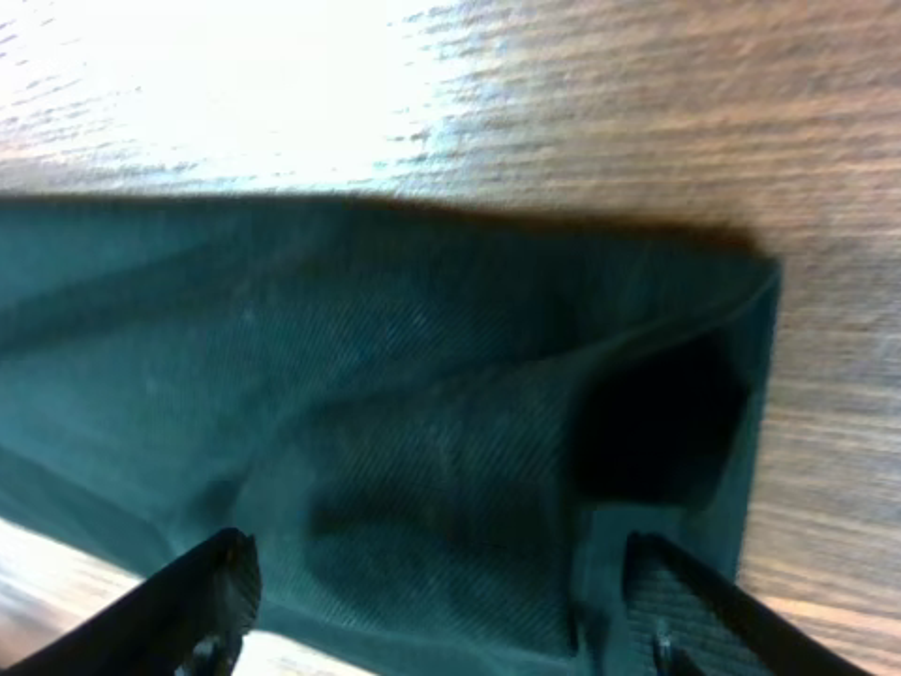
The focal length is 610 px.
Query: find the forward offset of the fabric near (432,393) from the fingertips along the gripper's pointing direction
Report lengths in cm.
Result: about 2.6 cm
